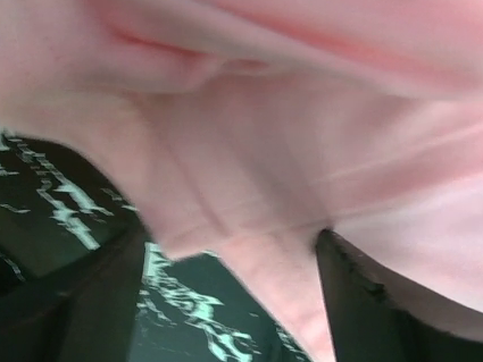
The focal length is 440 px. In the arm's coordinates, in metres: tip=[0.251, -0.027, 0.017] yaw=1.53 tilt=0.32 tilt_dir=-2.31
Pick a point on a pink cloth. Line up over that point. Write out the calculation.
Pink cloth: pixel (349, 112)
Going straight down, the gripper lands at: (237, 224)
Error right in the picture: about 0.031 m
Error up in the picture: about 0.048 m
Picture right, in the arm's axes = (cos(yaw), sin(yaw)) = (cos(1.53), sin(1.53)) = (0.041, 0.999)
Picture up, in the arm's axes = (-sin(yaw), cos(yaw)) = (-0.999, 0.041)
Move = error right * picture right + error up * picture up = 0.031 * (0.041, 0.999) + 0.048 * (-0.999, 0.041) = (-0.047, 0.033) m
New position = tip + move = (0.251, -0.027) + (-0.047, 0.033) = (0.204, 0.006) m
Distance to move = sqrt((-0.047)^2 + 0.033^2) = 0.057 m
Lined up before moving (within 0.02 m)? 0.057 >= 0.02, so no
